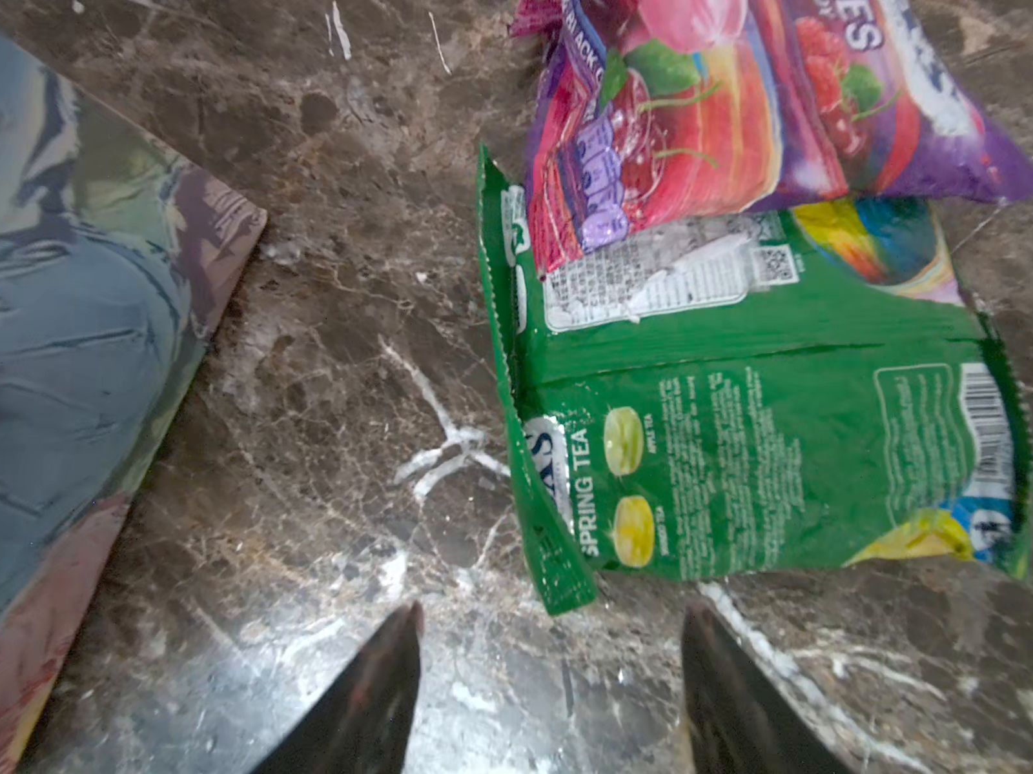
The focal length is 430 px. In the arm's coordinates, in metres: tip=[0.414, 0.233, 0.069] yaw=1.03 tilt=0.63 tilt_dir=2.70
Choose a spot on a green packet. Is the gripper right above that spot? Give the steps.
Green packet: pixel (758, 393)
Where the gripper would land: (551, 596)
Offset right in the picture ≈ 0.056 m
Offset up in the picture ≈ 0.051 m
Picture right, in the arm's axes = (cos(yaw), sin(yaw)) = (cos(1.03), sin(1.03)) = (0.515, 0.857)
Picture up, in the arm's axes = (-sin(yaw), cos(yaw)) = (-0.857, 0.515)
Move = offset right × picture right + offset up × picture up = 0.056 × (0.515, 0.857) + 0.051 × (-0.857, 0.515) = (-0.015, 0.074) m
Target = tip + move = (0.414, 0.233) + (-0.015, 0.074) = (0.399, 0.307) m
Distance to move = √((-0.015)² + 0.074²) = 0.076 m
Lined up (within 0.02 m)? 0.076 ≥ 0.02, so no
